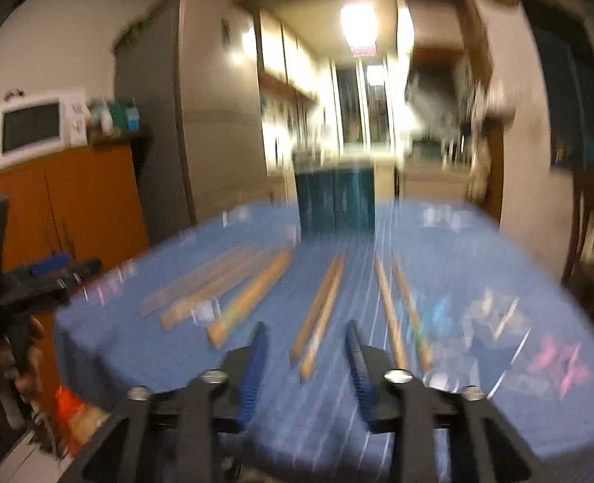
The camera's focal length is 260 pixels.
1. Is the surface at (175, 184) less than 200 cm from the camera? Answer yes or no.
Yes
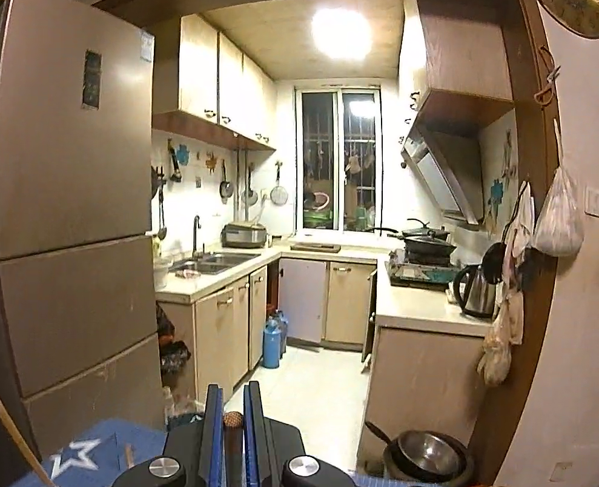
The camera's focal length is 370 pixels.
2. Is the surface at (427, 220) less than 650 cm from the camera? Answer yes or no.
Yes
